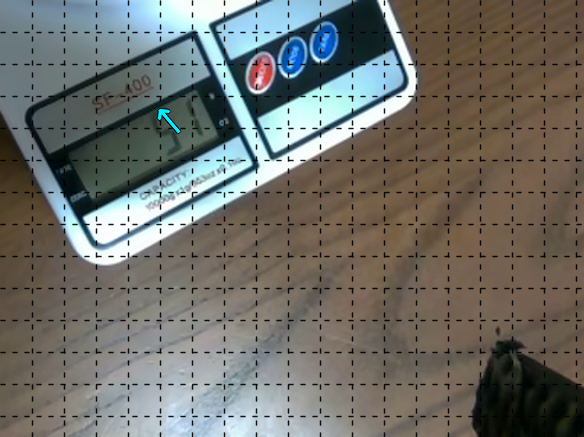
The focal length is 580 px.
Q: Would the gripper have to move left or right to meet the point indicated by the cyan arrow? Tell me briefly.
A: Left, I think.
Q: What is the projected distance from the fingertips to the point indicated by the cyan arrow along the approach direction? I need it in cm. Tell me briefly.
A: 12.5cm along the approach axis.
